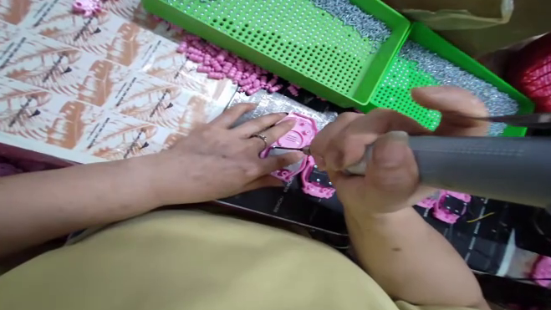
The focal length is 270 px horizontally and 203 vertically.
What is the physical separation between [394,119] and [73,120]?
24.0 centimetres

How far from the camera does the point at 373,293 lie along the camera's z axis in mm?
211

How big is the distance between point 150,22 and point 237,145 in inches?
6.76

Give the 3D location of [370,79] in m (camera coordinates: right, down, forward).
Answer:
(0.108, -0.118, 0.312)

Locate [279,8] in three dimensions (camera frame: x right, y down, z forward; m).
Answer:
(0.003, -0.200, 0.262)

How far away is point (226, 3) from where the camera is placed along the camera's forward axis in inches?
9.38

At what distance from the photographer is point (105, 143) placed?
217 mm

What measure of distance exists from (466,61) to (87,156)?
444 millimetres

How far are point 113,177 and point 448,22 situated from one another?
0.37 m

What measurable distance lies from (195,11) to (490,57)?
0.44 metres

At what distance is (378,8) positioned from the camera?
290mm

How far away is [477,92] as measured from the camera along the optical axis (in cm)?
37.1

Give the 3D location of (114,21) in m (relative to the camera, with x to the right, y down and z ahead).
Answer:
(-0.144, -0.156, 0.212)

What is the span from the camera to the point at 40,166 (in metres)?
0.20

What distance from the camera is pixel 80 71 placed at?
20.4 centimetres

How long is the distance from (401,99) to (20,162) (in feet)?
1.30

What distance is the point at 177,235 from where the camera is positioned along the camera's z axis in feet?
0.64

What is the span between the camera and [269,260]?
202mm
